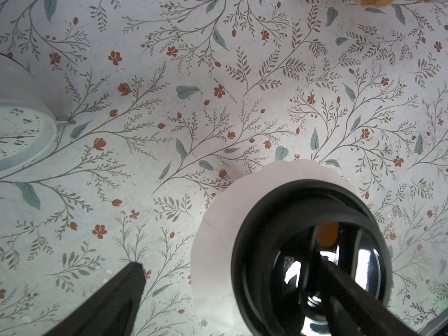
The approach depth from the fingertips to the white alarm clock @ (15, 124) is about 12 centimetres.
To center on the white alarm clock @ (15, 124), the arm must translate left.
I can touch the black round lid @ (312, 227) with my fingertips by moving 3 centimetres right, 2 centimetres up and 0 centimetres forward.
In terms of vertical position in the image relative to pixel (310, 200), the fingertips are further down.
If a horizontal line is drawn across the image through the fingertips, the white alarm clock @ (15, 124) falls above it.
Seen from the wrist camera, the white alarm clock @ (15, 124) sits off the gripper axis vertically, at 4 centimetres up.
